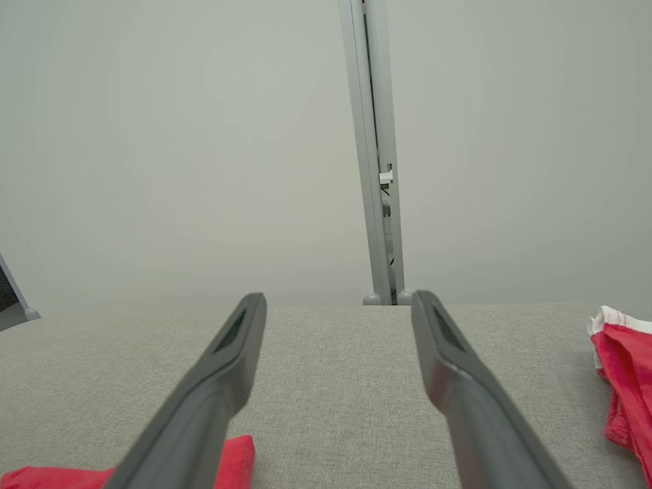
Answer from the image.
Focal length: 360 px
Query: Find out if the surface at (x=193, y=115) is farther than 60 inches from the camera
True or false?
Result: False
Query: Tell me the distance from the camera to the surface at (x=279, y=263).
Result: ~30.5 inches
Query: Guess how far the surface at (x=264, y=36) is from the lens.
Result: ~24.4 inches
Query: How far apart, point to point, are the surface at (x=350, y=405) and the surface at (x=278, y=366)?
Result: ~3.8 inches
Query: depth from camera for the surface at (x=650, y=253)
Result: ~23.7 inches
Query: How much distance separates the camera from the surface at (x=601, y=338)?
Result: ~10.5 inches
